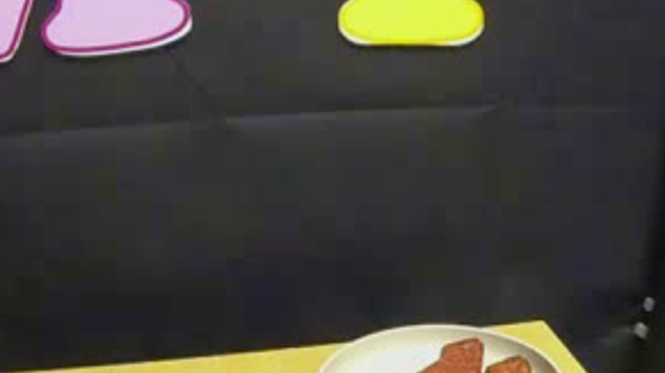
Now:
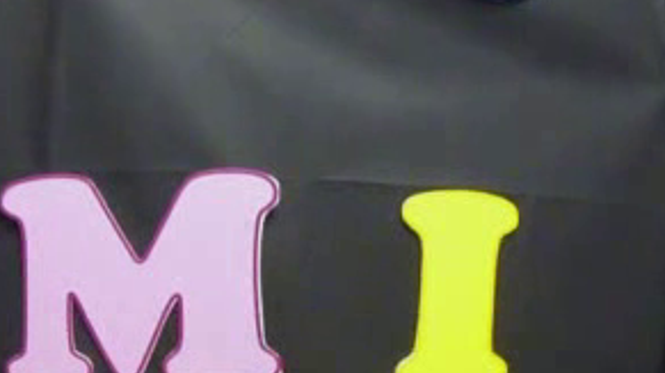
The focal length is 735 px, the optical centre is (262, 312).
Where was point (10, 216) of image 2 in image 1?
out of view
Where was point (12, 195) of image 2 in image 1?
out of view
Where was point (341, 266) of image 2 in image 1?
out of view
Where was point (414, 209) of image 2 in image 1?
out of view
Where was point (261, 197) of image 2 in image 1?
out of view
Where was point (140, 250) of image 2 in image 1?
out of view
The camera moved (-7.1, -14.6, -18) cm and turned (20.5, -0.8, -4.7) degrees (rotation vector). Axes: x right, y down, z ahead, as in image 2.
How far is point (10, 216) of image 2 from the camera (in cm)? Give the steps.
In image 1: out of view, so can't triangulate
Estimated depth ≈ 88.5 cm
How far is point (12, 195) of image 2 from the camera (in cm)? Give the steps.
In image 1: out of view, so can't triangulate
Estimated depth ≈ 87.4 cm
